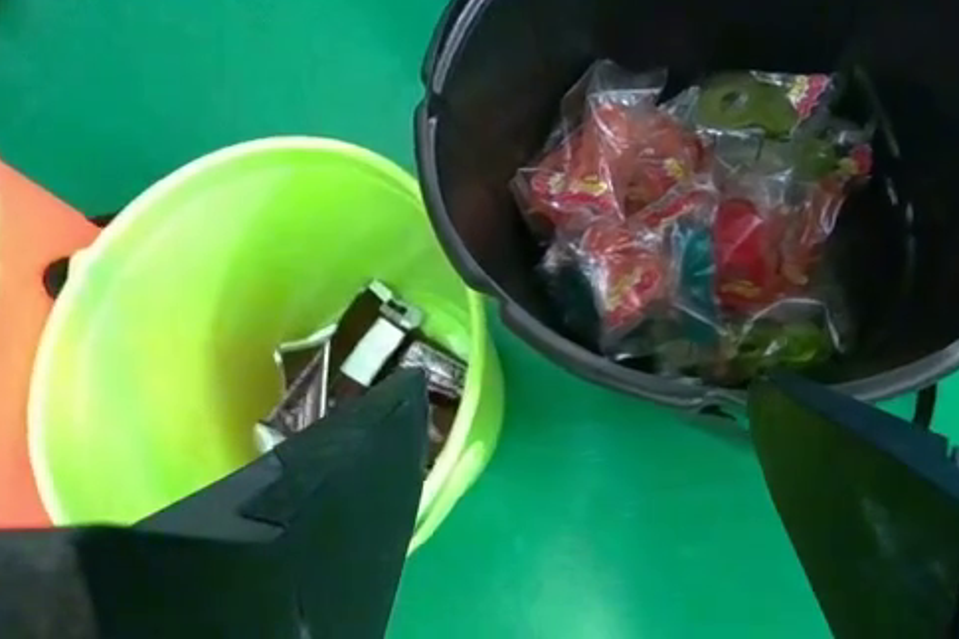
<question>Does a leftward nudge carry the lime green bucket located at <232, 262> toward the centre or away from the centre of the image?</question>
<answer>away from the centre</answer>
<question>Suppose another picture is butted against this photo's left edge. Is the lime green bucket located at <232, 262> nearer that shared border than the opposite edge?</question>
<answer>yes</answer>
